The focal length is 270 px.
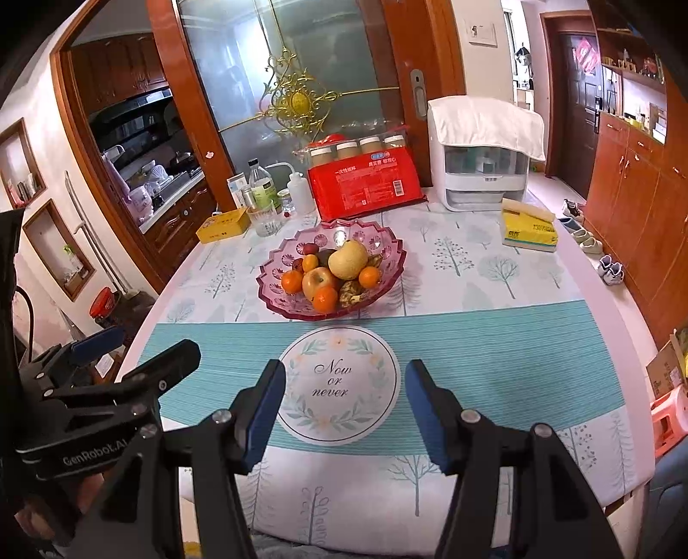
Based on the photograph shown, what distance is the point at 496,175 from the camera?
516 millimetres

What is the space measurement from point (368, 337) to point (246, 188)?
2.138ft

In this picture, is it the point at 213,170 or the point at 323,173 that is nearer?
the point at 323,173

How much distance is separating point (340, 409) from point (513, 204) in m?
0.54

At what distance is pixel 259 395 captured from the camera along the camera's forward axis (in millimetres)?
94

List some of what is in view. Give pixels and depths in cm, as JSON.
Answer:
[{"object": "yellow tissue pack", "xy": [529, 230], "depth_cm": 45.5}]

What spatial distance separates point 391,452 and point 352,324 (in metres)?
0.22

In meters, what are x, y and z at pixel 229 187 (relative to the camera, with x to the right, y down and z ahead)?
(-0.402, -0.380, 0.799)

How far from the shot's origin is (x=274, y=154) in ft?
2.54

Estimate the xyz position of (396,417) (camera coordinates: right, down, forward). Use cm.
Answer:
(7.0, 16.5, 32.4)

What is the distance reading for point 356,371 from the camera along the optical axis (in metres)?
0.39

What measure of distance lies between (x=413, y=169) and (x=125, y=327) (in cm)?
166.0

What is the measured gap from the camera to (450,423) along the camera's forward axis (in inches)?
3.09

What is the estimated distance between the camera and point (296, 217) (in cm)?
76.8

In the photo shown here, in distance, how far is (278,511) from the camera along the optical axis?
9.97 inches

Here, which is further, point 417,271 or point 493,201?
point 493,201

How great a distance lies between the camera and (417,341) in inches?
15.74

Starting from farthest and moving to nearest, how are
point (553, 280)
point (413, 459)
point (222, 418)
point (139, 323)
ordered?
point (139, 323), point (553, 280), point (413, 459), point (222, 418)
